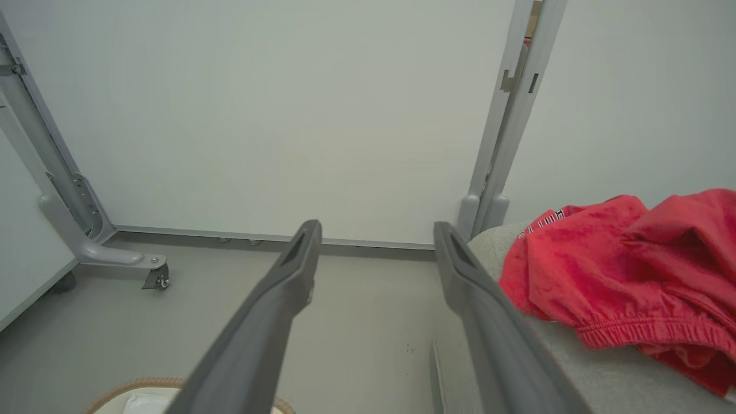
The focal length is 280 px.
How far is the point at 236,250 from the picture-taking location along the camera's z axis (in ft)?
2.651

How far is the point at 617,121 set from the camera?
0.548m

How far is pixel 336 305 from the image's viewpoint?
0.667 m

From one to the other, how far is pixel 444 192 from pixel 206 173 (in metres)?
0.561

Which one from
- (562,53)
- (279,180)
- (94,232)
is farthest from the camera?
(94,232)

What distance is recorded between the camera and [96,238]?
72.9 cm

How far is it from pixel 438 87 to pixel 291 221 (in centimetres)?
46.4

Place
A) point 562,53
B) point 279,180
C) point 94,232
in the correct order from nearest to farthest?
point 562,53 → point 279,180 → point 94,232

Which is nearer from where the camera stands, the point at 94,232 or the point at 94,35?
the point at 94,35

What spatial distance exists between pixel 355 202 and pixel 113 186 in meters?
0.615

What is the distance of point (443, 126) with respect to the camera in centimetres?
57.7

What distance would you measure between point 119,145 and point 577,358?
0.890 metres

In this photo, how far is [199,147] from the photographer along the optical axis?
62.5 cm

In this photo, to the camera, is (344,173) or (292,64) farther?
(344,173)

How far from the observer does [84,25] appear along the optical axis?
1.623 feet

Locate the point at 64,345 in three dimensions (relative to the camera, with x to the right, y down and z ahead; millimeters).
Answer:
(-642, 294, 558)

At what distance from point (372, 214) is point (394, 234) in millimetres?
83

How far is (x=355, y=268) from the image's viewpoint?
0.763 metres

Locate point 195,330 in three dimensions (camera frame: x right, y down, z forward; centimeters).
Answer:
(-37.4, 26.9, 60.1)

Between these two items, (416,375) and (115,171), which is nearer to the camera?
(416,375)

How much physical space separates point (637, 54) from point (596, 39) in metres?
0.085

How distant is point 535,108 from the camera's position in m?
0.550

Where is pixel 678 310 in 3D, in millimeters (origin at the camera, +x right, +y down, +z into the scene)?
(219, 73, 187)
